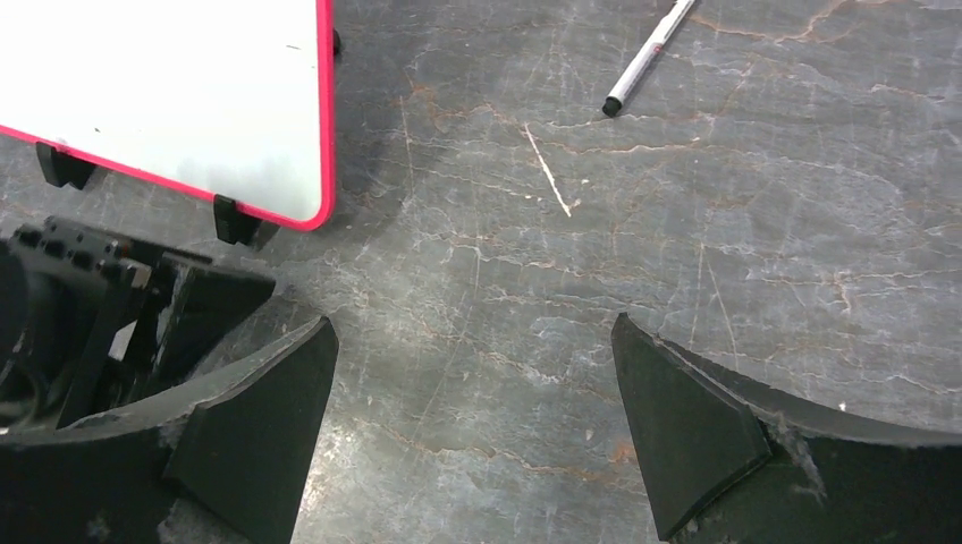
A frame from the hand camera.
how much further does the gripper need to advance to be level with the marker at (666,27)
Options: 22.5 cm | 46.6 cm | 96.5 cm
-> 22.5 cm
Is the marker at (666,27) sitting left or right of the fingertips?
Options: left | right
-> right
